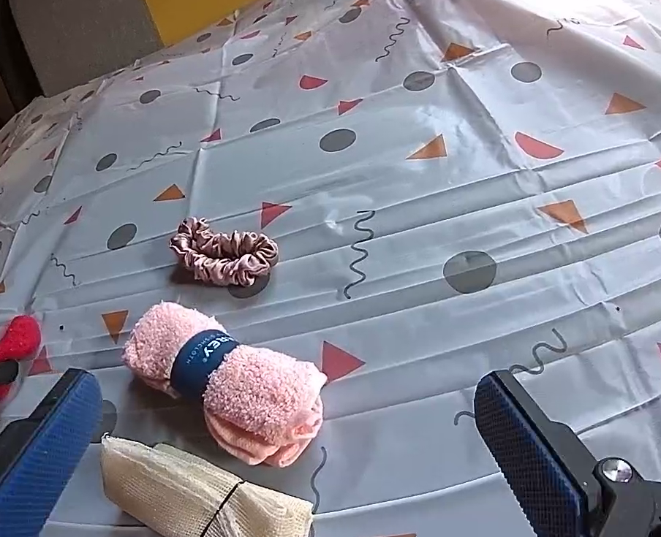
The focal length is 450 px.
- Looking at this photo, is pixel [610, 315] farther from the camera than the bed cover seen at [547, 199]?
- no
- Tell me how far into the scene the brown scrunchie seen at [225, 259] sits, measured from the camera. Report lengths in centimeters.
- 29.1 centimeters
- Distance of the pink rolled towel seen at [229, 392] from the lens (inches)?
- 7.9 inches
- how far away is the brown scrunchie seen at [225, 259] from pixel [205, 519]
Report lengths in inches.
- 6.6 inches
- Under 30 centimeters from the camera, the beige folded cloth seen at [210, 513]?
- yes
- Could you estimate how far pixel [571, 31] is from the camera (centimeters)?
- 31.5 centimeters
